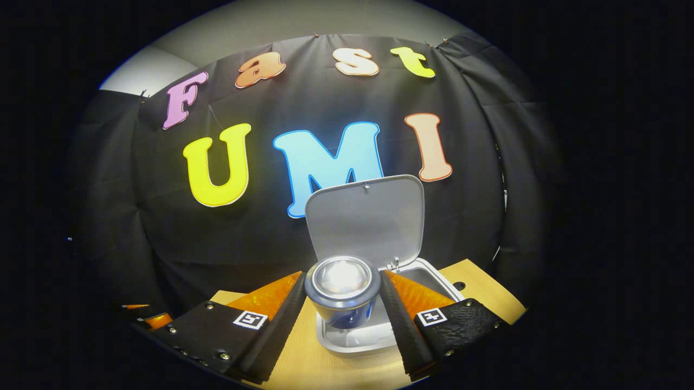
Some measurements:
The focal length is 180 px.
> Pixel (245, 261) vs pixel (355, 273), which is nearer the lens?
pixel (355, 273)
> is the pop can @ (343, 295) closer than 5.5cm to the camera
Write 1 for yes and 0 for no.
0
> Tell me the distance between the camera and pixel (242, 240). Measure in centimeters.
49.2
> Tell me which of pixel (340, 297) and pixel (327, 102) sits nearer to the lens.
pixel (340, 297)
